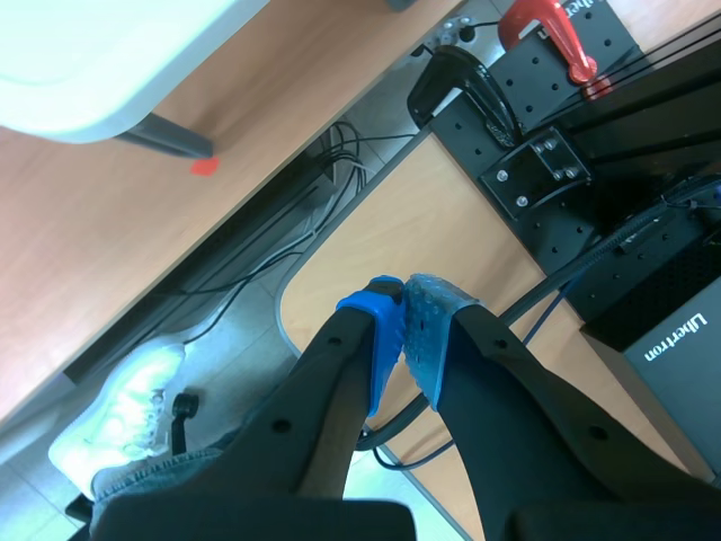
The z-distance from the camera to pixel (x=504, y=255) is 43.2 centimeters.
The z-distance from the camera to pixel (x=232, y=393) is 120.3 centimeters.
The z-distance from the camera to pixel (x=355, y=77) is 41.8 centimeters.
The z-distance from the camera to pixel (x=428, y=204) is 42.4 centimeters.
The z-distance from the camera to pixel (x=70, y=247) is 44.1 centimeters.
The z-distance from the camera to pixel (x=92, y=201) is 43.4 centimeters.
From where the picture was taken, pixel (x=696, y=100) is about 23.0 centimeters away.
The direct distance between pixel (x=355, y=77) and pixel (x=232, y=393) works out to 99.6 centimeters.
